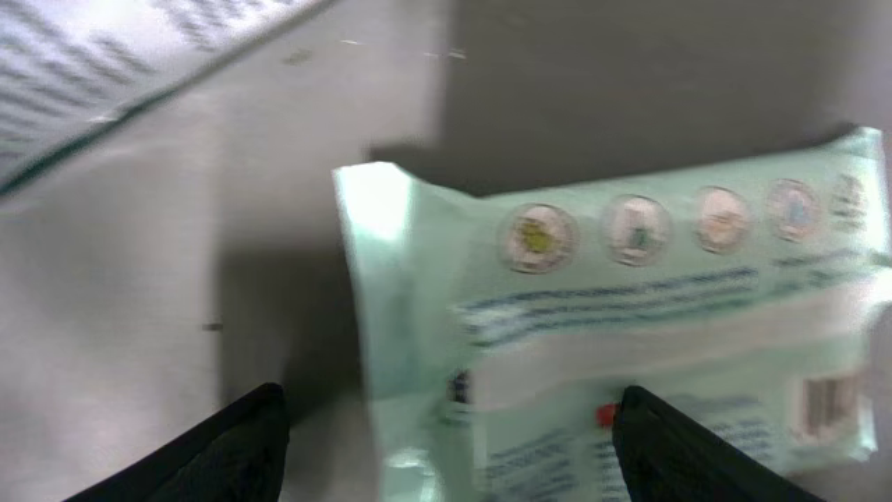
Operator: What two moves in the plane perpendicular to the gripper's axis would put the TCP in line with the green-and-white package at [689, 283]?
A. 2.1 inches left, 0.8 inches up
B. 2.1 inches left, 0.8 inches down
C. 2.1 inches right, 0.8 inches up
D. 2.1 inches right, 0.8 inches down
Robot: C
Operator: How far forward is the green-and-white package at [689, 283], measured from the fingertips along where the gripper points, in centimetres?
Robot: 1.7 centimetres
